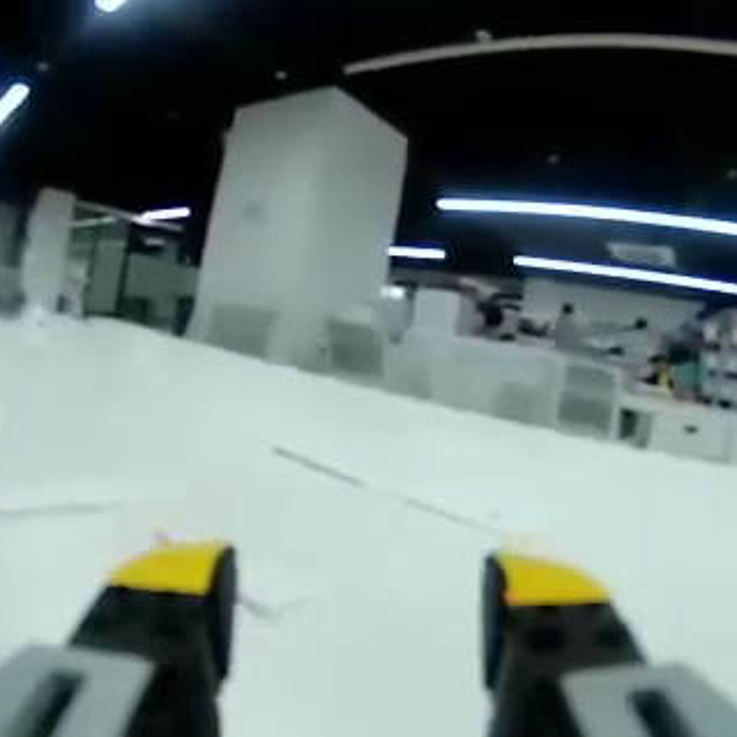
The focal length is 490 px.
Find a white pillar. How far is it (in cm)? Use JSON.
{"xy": [300, 229], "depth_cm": 311.5}
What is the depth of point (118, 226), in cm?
507.5
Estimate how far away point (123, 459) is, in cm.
36.5
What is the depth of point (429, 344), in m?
1.301
